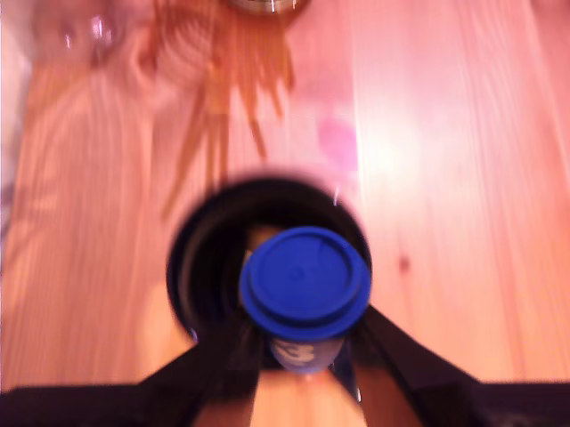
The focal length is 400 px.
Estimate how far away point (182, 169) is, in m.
0.274
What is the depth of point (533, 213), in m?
0.268
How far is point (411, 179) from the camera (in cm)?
27.3
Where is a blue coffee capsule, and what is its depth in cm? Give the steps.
Position in the image: (305, 280)
Edges: (260, 326), (364, 262)
Apparent size = √((364 - 260)² + (326 - 262)²) = 122 px
Real size ≈ 3.3 cm
Distance from the camera = focal length × real size / apparent size = 400 × 3.3 / 122 = 10.8 cm
